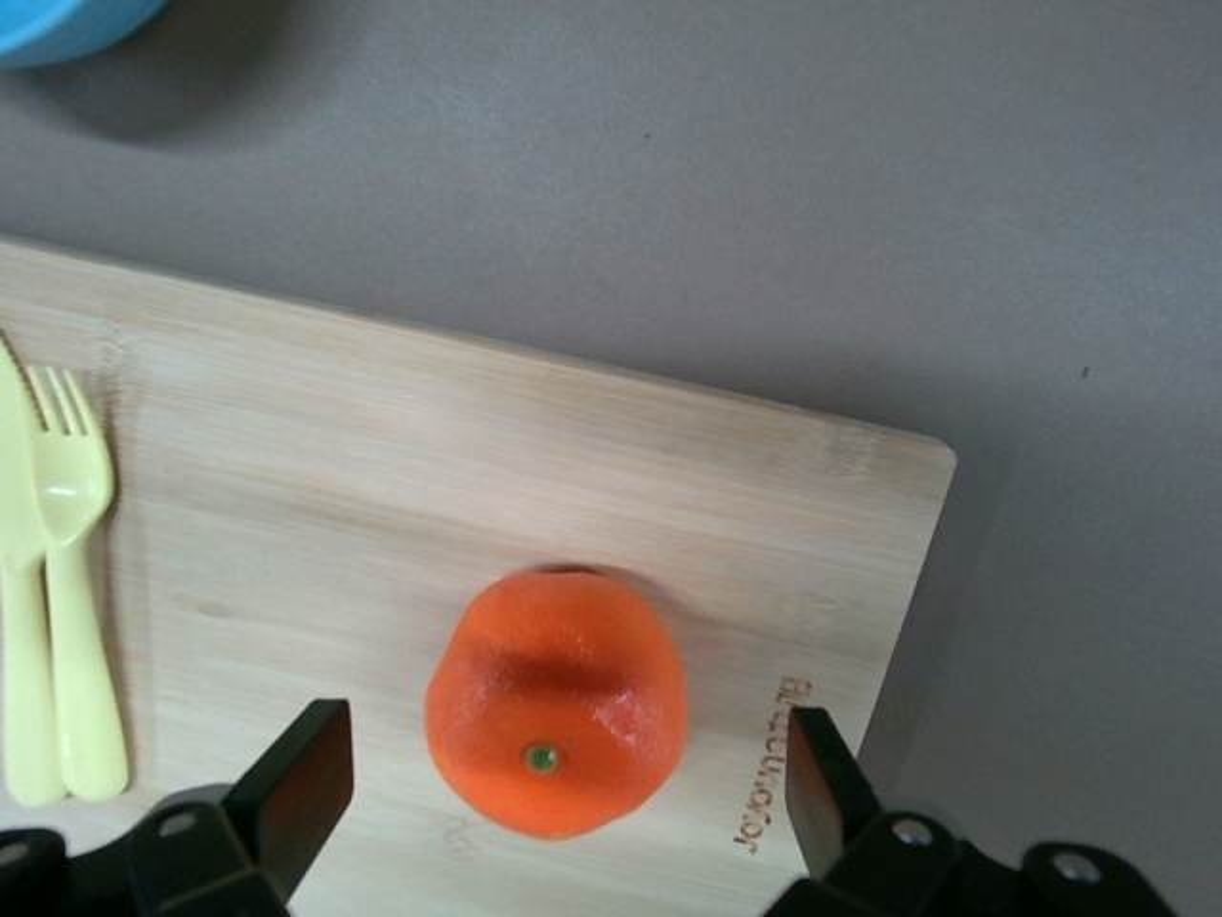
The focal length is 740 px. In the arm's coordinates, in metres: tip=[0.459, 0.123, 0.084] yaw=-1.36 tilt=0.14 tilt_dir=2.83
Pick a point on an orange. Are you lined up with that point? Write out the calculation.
Orange: pixel (558, 696)
Spot straight below the gripper: (584, 686)
Gap right in the image ~ -0.007 m
Gap up in the image ~ -0.003 m
Image right, in the arm's axes = (cos(yaw), sin(yaw)) = (cos(-1.36), sin(-1.36)) = (0.209, -0.978)
Image up, in the arm's axes = (-sin(yaw), cos(yaw)) = (0.978, 0.209)
Move = gap right * image right + gap up * image up = -0.007 * (0.209, -0.978) + (-0.003) * (0.978, 0.209) = (-0.004, 0.006) m
New position = tip + move = (0.459, 0.123) + (-0.004, 0.006) = (0.455, 0.129) m
Distance to move = sqrt((-0.004)**2 + 0.006**2) = 0.007 m
Lined up (within 0.02 m)? 0.007 < 0.02, so yes
